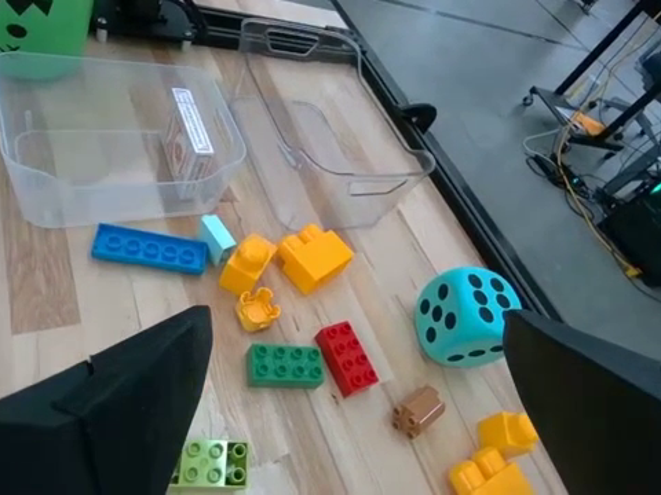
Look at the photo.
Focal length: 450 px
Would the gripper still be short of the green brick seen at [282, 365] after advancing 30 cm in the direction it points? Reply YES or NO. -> NO
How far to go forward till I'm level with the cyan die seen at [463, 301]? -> 0.295 m
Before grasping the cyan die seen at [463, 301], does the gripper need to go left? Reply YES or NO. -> NO
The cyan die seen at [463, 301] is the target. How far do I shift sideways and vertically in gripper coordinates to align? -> 0.131 m right; 0.145 m down
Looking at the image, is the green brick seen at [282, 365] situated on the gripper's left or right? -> Left
